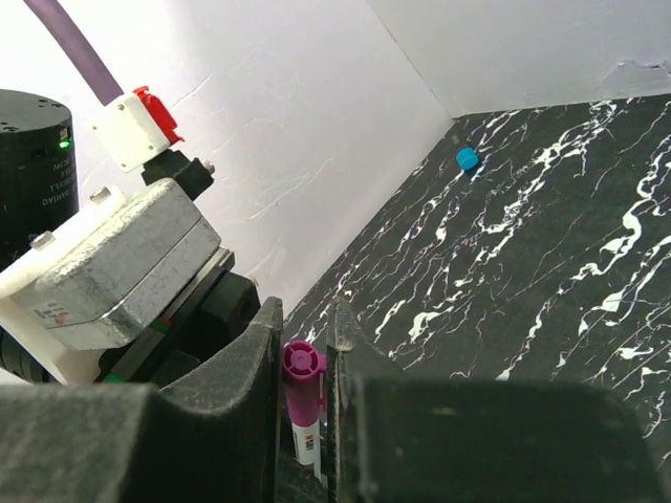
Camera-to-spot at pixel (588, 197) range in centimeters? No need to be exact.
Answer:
approximately 45 cm
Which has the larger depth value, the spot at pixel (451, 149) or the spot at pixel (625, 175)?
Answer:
the spot at pixel (451, 149)
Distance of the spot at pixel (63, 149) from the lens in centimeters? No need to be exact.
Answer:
approximately 17 cm
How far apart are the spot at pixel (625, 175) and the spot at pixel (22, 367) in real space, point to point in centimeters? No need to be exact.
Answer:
approximately 49 cm
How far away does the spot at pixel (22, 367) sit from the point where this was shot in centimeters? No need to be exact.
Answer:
approximately 18 cm
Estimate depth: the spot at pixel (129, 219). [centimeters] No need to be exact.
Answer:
approximately 11 cm
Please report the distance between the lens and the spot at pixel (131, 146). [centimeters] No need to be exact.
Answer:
approximately 13 cm
